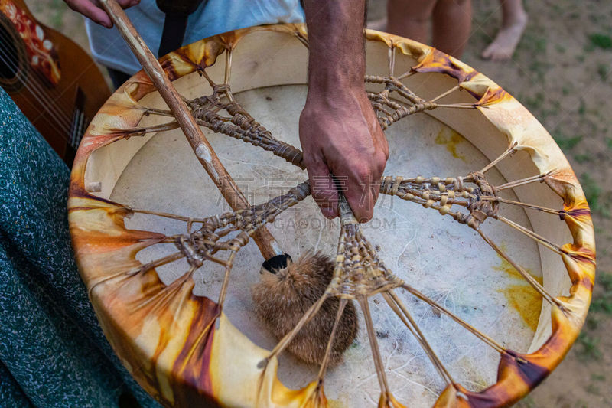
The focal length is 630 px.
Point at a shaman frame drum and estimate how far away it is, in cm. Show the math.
Pixel: (466, 200)
Opposite edges: (72, 212), (592, 254)
Size in the image = √((592 - 72)² + (254 - 212)²) = 522 px
Actual size ≈ 49.1 cm
Depth = focal length × actual size / size in the image = 630 × 49.1 / 522 = 59.3 cm
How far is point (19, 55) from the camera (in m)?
0.82
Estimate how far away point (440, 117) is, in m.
0.72
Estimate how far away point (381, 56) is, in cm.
71.2
